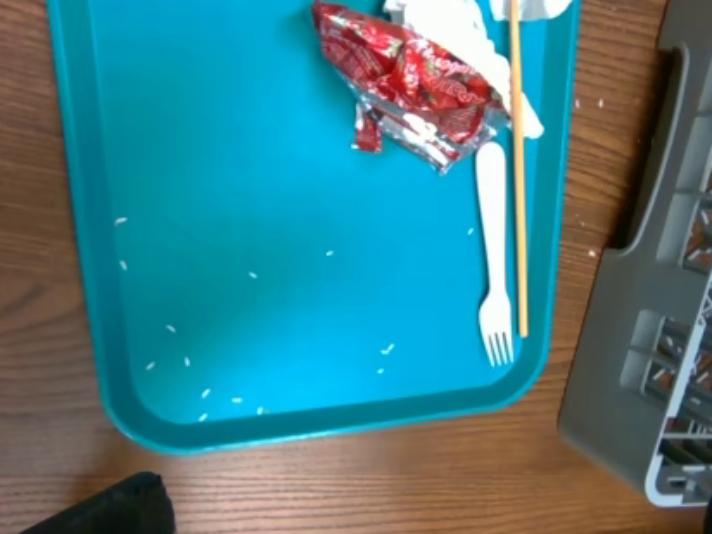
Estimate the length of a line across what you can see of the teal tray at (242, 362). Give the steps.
True size ≈ 30.1 cm
Edge pixels: (76, 222), (560, 222)
Size in pixels = 560 − 76 = 484 px
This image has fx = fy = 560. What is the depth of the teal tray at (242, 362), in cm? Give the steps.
Distance from the camera = focal length × true size ÷ size in pixels = 560 × 30.1 ÷ 484 = 34.8 cm
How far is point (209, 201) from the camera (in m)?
0.328
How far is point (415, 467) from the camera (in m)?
0.436
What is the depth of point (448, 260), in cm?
39.4
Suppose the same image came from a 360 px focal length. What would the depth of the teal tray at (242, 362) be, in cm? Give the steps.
Distance from the camera = focal length × true size ÷ size in pixels = 360 × 30.1 ÷ 484 = 22.4 cm
